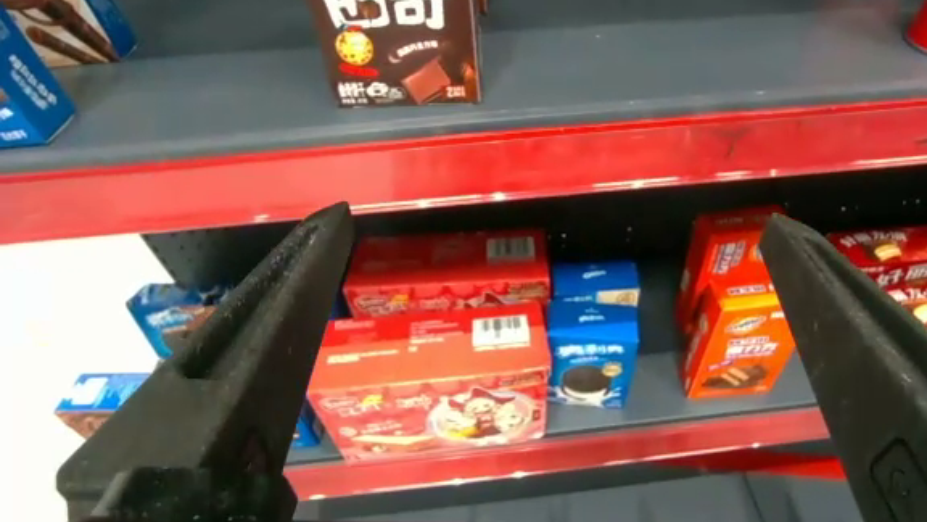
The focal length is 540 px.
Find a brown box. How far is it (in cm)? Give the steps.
Location: (395, 10)
Endpoints: (317, 33), (477, 33)
Size in pixels = 477 - 317 = 160 px
Physical size ≈ 8.7 cm
Depth = focal length × physical size / size in pixels = 540 × 8.7 / 160 = 29.4 cm
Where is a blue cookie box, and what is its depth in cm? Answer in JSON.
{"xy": [37, 110], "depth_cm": 31.8}
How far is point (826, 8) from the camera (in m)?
0.423
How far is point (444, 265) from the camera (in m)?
0.612
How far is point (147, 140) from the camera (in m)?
0.314
